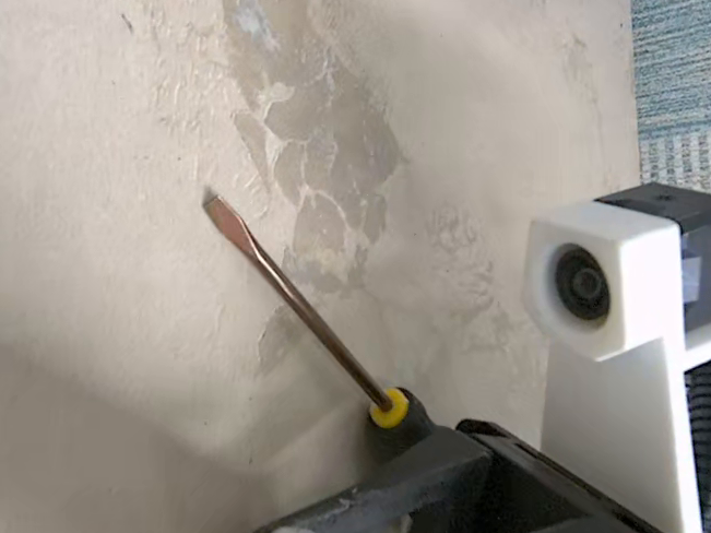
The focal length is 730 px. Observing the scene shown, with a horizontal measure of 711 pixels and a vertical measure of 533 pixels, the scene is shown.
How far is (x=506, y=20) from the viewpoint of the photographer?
40.9cm

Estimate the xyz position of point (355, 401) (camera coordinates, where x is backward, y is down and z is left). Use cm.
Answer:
(-25.4, 4.3, 0.2)

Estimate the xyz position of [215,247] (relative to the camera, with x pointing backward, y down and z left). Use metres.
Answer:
(-0.200, -0.005, 0.040)

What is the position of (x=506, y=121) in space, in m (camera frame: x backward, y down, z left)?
(-0.400, -0.072, -0.077)

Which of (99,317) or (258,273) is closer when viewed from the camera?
(99,317)

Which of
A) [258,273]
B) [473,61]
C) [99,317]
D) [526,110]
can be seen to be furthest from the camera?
[526,110]

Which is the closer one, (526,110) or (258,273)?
(258,273)

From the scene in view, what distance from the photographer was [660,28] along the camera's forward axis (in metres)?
0.72

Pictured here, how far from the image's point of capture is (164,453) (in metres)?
0.18

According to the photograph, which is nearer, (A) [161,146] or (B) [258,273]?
(A) [161,146]

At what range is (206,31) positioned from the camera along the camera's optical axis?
20.2cm

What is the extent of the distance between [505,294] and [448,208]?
72mm

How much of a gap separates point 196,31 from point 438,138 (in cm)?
15.0

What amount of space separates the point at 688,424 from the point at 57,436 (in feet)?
0.52

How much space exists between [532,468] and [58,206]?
148 mm

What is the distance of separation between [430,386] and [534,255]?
112 mm

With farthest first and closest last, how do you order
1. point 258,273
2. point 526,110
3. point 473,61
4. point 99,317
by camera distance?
point 526,110 → point 473,61 → point 258,273 → point 99,317

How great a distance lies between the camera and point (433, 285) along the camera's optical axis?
12.28 inches

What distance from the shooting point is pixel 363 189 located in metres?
0.27

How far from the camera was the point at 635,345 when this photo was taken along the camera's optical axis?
186mm

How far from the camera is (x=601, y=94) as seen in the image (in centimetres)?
57.3

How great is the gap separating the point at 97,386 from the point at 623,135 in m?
0.55

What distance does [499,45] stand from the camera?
39.9 cm
